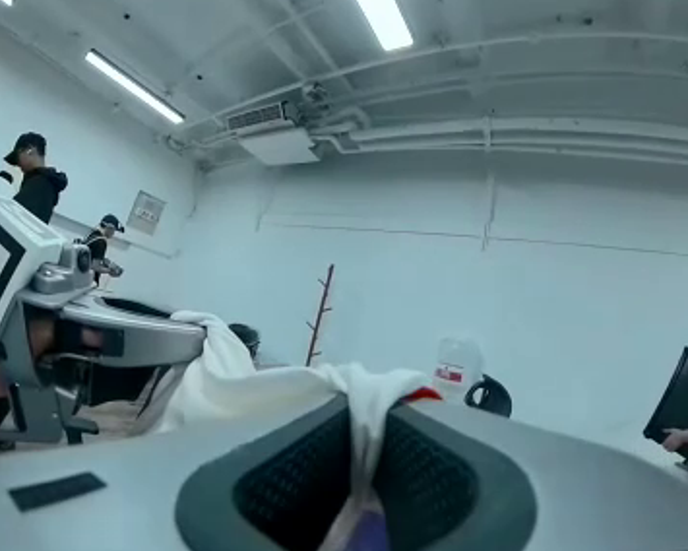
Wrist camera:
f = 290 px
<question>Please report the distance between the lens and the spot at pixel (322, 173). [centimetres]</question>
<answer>It's 305.1 cm away.</answer>
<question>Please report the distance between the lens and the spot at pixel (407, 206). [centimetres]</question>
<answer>It's 243.8 cm away.</answer>
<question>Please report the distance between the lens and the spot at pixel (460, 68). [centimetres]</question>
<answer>It's 196.6 cm away.</answer>
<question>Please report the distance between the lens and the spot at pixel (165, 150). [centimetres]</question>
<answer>It's 371.0 cm away.</answer>
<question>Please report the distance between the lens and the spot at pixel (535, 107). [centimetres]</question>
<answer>It's 192.5 cm away.</answer>
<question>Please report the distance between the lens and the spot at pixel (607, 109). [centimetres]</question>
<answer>It's 155.5 cm away.</answer>
